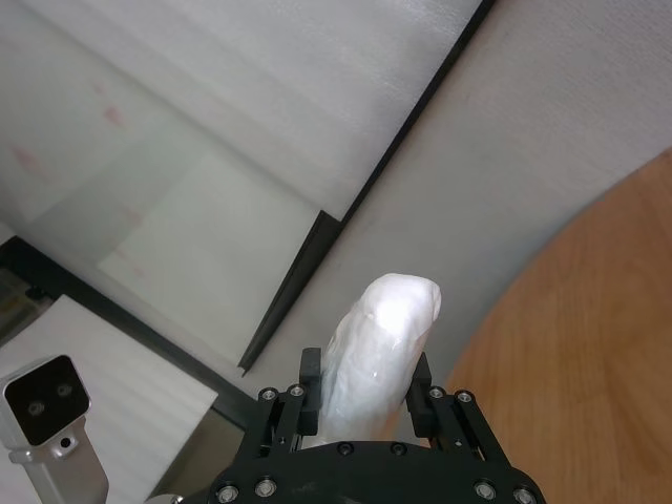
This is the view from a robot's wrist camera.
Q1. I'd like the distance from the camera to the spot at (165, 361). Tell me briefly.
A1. 2.22 m.

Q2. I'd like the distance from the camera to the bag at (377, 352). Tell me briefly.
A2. 0.14 m.

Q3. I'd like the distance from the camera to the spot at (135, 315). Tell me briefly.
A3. 2.20 m.

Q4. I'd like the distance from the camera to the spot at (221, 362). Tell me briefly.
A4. 2.05 m.

